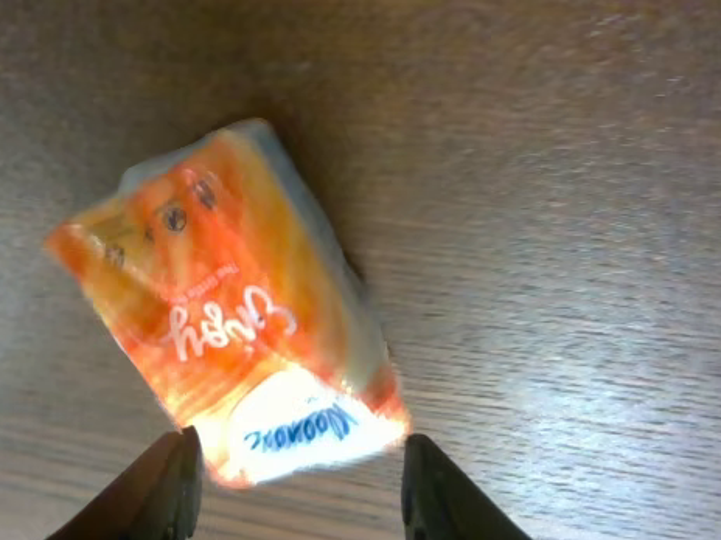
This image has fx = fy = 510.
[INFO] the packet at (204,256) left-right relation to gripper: left
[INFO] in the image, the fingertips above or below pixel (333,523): above
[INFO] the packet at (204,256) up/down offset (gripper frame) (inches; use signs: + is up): 1.3
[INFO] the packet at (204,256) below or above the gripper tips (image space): above
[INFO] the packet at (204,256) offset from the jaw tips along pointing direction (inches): 0.9
